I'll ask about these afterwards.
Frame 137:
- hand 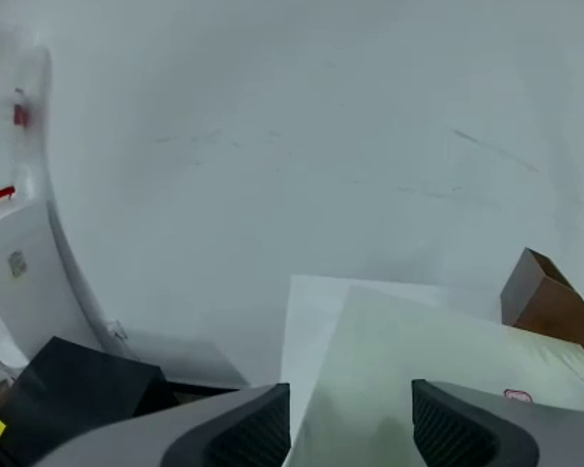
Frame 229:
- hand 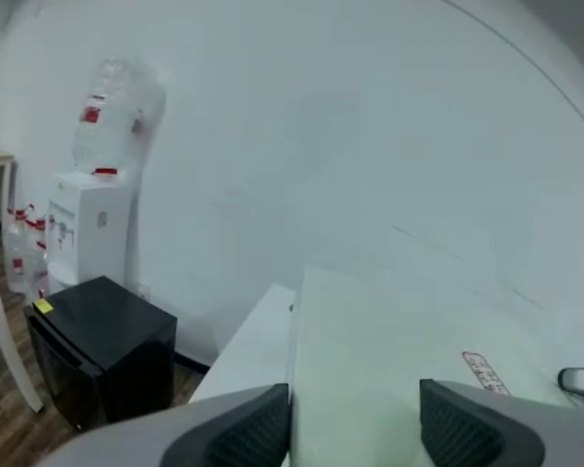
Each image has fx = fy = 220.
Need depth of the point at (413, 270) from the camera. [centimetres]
77.8 cm.

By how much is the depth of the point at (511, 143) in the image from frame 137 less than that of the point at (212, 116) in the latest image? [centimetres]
47.9 cm.

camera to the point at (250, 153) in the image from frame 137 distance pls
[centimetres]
48.0 cm.

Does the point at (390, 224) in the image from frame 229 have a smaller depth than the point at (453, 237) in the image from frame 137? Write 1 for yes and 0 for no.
0

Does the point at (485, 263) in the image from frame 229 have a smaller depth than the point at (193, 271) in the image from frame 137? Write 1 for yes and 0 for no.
0

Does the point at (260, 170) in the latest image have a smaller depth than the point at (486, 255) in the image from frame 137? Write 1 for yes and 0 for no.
0

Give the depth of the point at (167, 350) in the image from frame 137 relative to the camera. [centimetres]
72.3 cm.

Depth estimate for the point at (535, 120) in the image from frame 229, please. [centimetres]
57.7 cm.

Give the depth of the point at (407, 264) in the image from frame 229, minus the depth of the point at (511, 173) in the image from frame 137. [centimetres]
37.0 cm.

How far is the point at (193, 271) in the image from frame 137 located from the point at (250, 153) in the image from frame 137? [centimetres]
33.6 cm.

